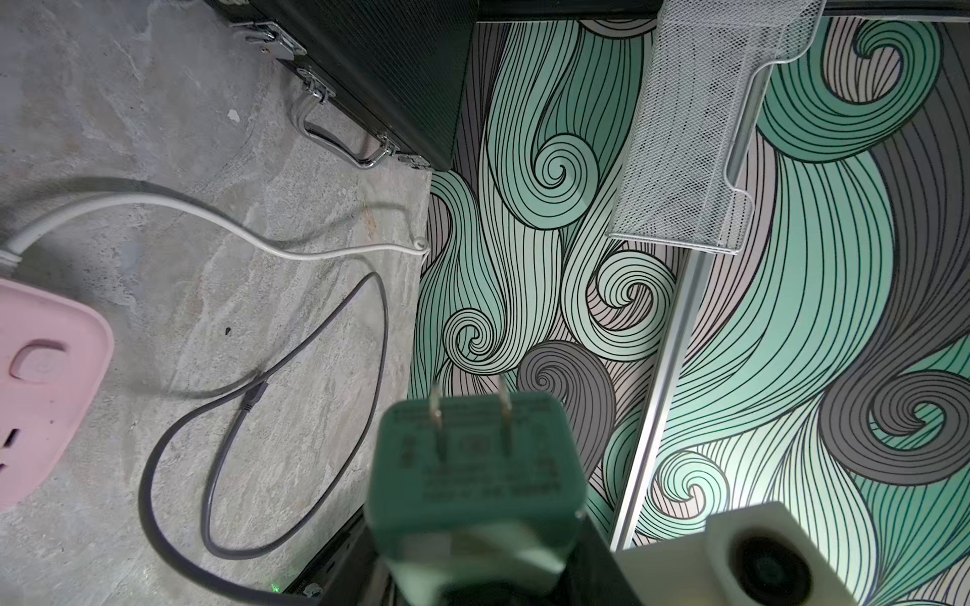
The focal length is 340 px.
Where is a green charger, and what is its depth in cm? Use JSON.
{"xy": [476, 497], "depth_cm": 6.4}
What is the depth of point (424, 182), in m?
0.507
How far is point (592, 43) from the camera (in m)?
0.499
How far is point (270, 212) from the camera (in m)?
0.285
